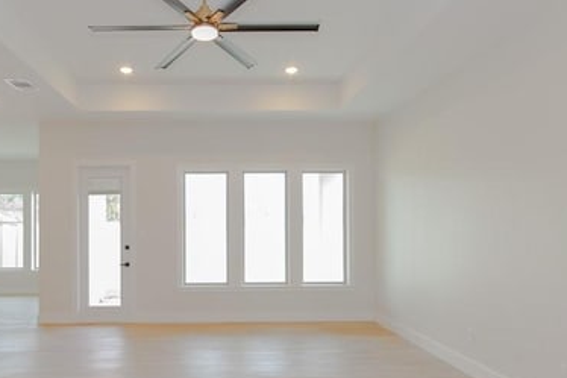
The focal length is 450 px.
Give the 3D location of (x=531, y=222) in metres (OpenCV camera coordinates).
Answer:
(1.86, 0.28, 3.76)

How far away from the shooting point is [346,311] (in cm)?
684

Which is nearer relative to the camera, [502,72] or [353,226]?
[502,72]

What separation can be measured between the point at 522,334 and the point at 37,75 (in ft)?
16.7

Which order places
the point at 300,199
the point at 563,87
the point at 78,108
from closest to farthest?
1. the point at 563,87
2. the point at 78,108
3. the point at 300,199

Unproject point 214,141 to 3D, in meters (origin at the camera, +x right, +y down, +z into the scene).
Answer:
(-1.06, -0.68, 6.82)

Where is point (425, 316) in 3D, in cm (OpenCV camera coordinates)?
(160, 148, 536)

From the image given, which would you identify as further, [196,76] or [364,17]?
[196,76]

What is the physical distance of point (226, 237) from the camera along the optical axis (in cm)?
677

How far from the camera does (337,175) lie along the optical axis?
23.6 feet

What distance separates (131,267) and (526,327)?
4902mm

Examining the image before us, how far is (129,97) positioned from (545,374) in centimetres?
538

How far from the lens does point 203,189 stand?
6803 mm

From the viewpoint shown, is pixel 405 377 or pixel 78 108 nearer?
pixel 405 377

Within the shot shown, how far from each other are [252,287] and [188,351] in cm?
201

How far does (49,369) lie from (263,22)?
3.93 meters

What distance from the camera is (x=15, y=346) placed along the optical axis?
4826mm

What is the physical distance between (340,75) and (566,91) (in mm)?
3054

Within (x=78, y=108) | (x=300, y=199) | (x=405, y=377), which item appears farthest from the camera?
(x=300, y=199)

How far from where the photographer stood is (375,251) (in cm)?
699

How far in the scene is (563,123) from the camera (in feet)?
11.5

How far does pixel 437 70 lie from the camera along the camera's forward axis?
5027 millimetres

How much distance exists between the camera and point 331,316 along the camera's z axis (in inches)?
267
